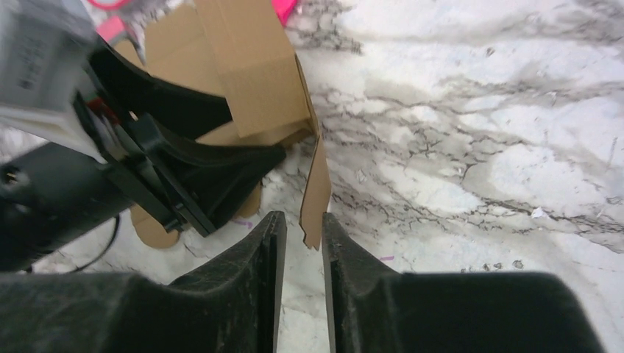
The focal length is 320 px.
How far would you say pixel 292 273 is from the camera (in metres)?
0.242

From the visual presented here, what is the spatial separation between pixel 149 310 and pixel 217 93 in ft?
0.992

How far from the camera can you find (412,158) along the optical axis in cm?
24.5

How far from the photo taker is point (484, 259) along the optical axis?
21.1 centimetres

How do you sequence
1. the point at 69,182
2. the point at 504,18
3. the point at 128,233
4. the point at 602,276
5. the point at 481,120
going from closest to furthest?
1. the point at 69,182
2. the point at 602,276
3. the point at 481,120
4. the point at 504,18
5. the point at 128,233

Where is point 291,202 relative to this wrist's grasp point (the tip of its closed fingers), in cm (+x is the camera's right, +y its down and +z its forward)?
(-1.3, 0.1, 11.1)

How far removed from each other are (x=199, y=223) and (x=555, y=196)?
236 mm

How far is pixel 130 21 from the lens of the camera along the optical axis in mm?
397

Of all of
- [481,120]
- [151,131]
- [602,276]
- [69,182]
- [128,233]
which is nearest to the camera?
[151,131]

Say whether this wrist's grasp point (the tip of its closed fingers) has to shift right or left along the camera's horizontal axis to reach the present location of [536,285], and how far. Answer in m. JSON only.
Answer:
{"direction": "right", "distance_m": 0.028}

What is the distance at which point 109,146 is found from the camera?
153 mm

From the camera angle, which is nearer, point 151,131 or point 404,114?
point 151,131

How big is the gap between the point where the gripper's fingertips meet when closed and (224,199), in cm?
10.0

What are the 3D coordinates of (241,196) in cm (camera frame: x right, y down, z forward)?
(-5.3, 1.3, 23.6)

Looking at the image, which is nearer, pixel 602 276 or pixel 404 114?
pixel 602 276

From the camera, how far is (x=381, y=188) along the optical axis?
0.245 m

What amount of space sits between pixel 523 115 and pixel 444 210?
0.093 m

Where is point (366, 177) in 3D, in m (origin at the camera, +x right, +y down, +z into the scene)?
(0.041, -0.001, 0.251)

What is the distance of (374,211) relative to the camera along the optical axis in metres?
0.240

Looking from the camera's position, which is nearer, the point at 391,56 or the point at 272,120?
the point at 272,120

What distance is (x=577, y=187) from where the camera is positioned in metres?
0.209

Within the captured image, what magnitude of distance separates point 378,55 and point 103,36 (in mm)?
317

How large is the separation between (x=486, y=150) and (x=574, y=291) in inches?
4.06

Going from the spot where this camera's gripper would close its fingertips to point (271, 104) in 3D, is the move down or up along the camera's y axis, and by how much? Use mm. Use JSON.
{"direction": "up", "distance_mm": 68}

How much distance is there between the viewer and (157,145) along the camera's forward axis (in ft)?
0.482

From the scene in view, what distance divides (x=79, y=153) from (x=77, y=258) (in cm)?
18.9

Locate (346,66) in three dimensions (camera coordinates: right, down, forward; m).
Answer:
(0.030, -0.101, 0.288)
